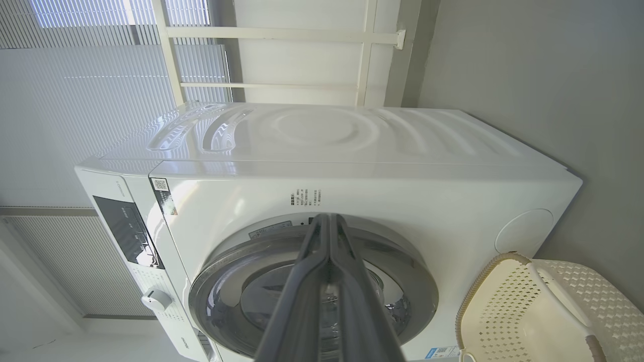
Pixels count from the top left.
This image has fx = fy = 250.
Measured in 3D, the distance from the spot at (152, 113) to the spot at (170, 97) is 4.8 inches.
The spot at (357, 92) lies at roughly 41.2 inches from the camera.
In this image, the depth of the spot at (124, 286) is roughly 61.6 inches.
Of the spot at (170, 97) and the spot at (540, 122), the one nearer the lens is the spot at (540, 122).
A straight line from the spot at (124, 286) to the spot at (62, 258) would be 15.7 inches long.
